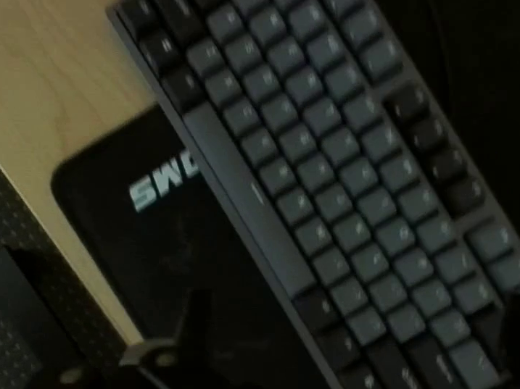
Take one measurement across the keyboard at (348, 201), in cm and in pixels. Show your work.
Real span ~ 12.9 cm
Opposite edges: (254, 258), (457, 136)
Span in the image = sqrt((457 - 254)**2 + (258 - 136)**2) = 237 px
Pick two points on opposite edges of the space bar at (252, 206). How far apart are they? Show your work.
Real span ~ 11.7 cm
Opposite edges: (194, 109), (302, 290)
Span in the image = sqrt((302 - 194)**2 + (290 - 109)**2) = 211 px
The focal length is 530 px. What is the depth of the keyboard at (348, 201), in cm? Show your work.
Depth = focal length * real span / span in the image = 530 * 12.9 / 237 = 28.8 cm
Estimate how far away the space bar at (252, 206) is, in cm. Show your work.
Depth = focal length * real span / span in the image = 530 * 11.7 / 211 = 29.4 cm
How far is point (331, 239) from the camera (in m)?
0.291
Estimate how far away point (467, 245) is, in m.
0.292
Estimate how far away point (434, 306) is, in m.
0.287
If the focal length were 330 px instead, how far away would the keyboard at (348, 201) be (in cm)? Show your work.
Depth = focal length * real span / span in the image = 330 * 12.9 / 237 = 18.0 cm
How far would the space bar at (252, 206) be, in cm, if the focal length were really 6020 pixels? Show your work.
Depth = focal length * real span / span in the image = 6020 * 11.7 / 211 = 333.8 cm
